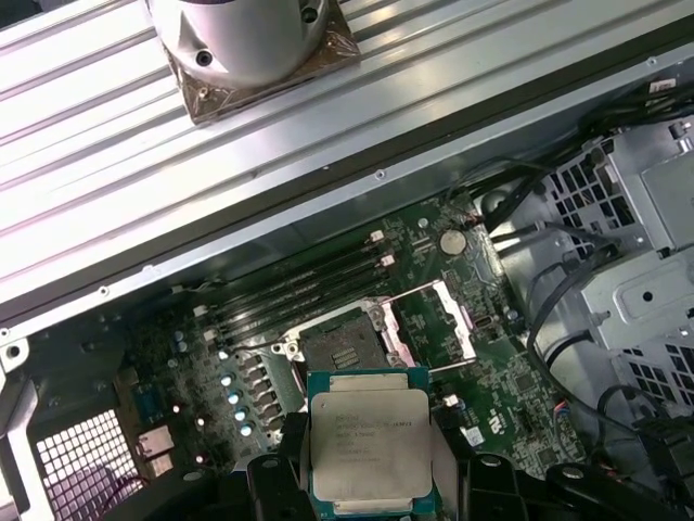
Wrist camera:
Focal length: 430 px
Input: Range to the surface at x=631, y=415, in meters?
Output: 0.345 m.
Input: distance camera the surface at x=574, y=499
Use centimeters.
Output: 10.4 cm.
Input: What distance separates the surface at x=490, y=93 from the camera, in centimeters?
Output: 36.4 cm.
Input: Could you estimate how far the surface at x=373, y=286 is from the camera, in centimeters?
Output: 34.1 cm.
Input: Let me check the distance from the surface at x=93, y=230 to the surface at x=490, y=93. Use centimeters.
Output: 35.8 cm.
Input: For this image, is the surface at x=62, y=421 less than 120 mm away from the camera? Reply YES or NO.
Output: NO.
